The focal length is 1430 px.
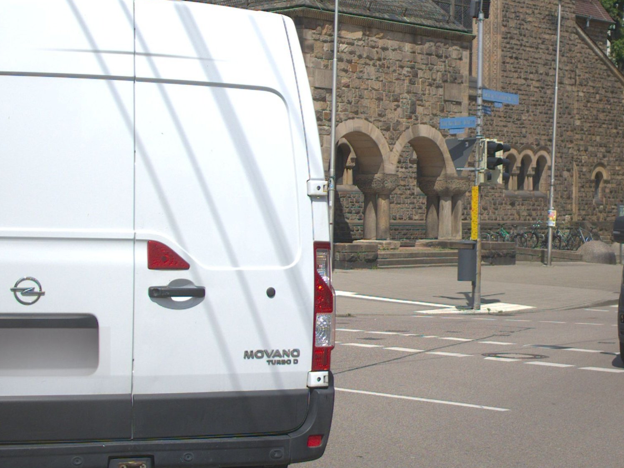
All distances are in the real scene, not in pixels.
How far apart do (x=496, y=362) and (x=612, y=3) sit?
2169 inches

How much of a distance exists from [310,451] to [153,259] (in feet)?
3.68

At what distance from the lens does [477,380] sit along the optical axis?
45.0 feet

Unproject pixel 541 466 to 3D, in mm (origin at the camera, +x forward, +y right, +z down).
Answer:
(8898, 1429, 1442)

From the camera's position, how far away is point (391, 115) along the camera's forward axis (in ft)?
129

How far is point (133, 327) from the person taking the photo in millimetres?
6247

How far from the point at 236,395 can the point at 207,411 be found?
0.16 meters

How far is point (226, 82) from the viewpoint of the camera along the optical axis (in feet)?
21.3

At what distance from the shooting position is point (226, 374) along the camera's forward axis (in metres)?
6.38

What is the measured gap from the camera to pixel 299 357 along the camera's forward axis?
6564 mm

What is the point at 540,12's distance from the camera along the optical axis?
185 feet

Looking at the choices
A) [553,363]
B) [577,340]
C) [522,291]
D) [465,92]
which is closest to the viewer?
[553,363]

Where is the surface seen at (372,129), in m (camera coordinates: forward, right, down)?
(38.96, 1.66, -2.84)

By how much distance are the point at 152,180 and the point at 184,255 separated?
1.16 feet

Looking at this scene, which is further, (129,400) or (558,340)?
(558,340)

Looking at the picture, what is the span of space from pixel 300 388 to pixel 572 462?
3.19 metres

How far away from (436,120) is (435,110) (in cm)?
26

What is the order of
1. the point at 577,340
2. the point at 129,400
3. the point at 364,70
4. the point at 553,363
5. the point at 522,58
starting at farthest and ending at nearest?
1. the point at 522,58
2. the point at 364,70
3. the point at 577,340
4. the point at 553,363
5. the point at 129,400

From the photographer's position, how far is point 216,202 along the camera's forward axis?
6412 mm

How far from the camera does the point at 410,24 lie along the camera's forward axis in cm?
3978

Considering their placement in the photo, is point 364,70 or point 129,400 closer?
point 129,400

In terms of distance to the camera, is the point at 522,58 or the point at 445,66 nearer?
the point at 445,66

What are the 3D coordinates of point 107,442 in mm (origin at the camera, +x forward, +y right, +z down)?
(6169, -879, 889)
